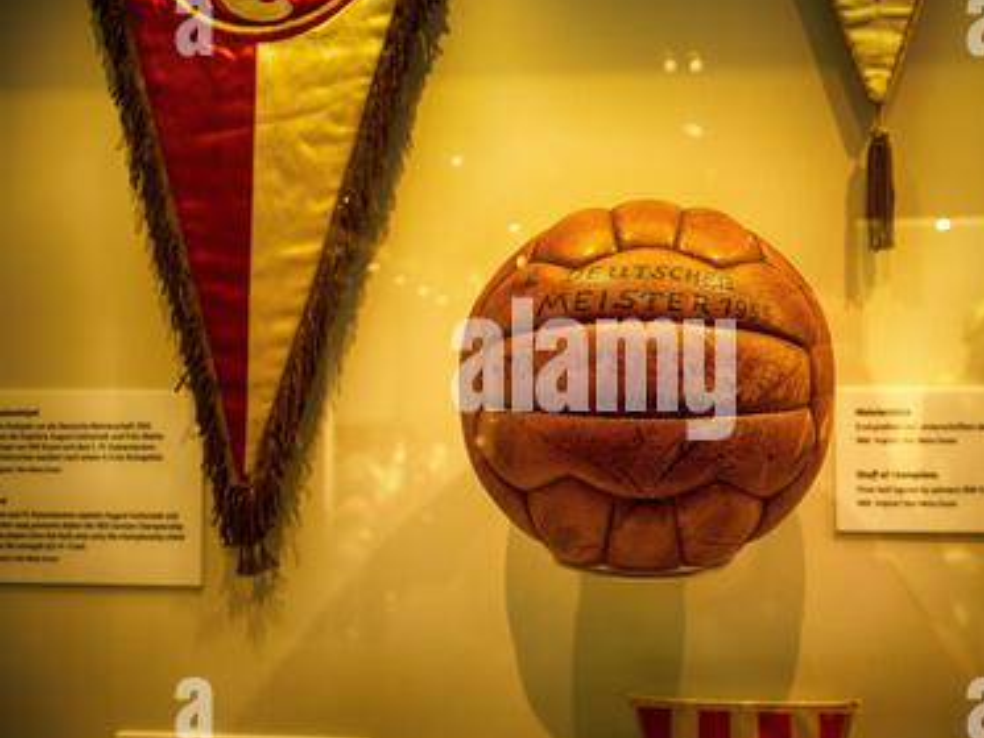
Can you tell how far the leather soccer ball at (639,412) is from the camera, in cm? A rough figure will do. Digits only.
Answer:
59
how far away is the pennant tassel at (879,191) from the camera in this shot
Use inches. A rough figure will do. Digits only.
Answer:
30
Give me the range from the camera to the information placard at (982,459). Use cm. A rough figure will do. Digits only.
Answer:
76
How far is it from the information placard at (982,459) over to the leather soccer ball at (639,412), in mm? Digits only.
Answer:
296
